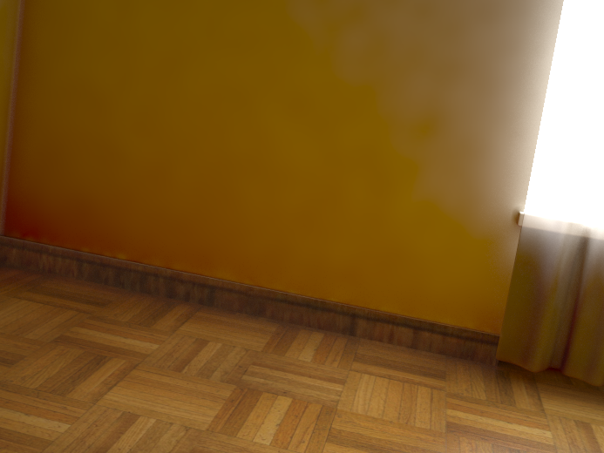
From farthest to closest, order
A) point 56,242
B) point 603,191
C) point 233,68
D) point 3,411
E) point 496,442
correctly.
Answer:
1. point 56,242
2. point 233,68
3. point 603,191
4. point 496,442
5. point 3,411

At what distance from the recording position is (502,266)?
2.34m

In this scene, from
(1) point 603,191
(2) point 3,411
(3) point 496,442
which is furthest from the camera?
(1) point 603,191

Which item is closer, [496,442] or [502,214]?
[496,442]

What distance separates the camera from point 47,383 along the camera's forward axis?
180cm

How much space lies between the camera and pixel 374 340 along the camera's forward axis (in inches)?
96.2

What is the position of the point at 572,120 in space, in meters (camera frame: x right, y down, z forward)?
(0.75, -0.29, 2.15)

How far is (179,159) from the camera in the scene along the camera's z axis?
2.46 meters

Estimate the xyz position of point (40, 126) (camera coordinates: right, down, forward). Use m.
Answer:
(-0.88, -0.33, 2.53)

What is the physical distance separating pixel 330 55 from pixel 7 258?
51.5 inches

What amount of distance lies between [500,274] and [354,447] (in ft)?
2.77

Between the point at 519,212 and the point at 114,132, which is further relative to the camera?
the point at 114,132

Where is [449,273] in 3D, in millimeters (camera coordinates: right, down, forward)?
(446, 142, 2370)

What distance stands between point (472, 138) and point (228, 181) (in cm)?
77

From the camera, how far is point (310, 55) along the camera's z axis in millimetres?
2329

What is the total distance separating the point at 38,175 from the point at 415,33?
132 centimetres

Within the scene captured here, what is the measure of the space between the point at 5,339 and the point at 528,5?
1.71m

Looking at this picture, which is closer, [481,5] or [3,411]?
[3,411]

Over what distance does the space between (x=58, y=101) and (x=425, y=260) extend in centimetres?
130

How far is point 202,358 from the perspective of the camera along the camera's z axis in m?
2.09

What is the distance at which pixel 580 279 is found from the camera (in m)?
2.26

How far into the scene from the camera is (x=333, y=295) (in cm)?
245

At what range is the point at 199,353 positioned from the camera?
2126mm
